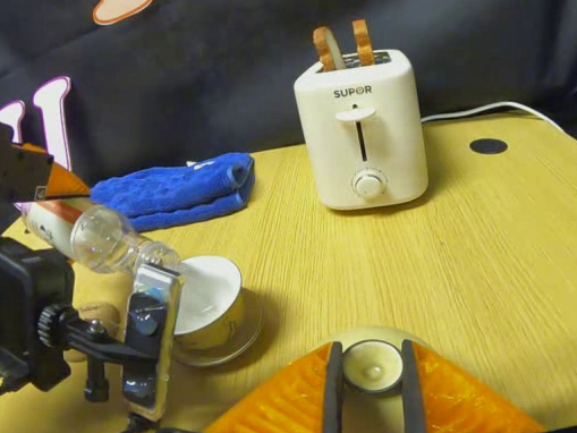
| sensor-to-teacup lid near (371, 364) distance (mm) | 131 |
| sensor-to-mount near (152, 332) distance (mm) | 180 |
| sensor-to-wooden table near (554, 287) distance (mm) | 217 |
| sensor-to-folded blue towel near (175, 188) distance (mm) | 527 |
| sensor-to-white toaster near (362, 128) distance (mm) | 335 |
